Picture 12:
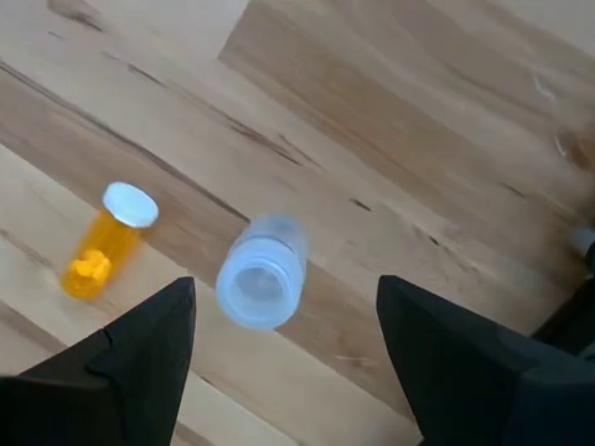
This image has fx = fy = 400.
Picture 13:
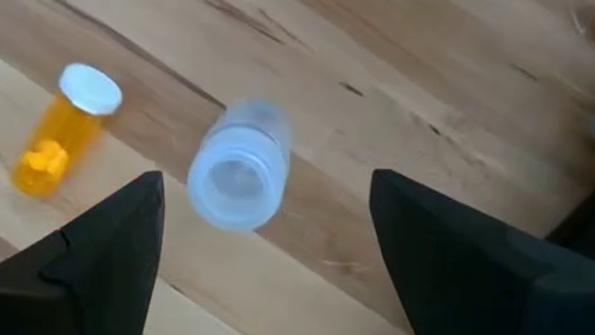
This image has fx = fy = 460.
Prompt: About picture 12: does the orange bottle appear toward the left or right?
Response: Left

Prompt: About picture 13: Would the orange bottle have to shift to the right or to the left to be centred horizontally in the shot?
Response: Right

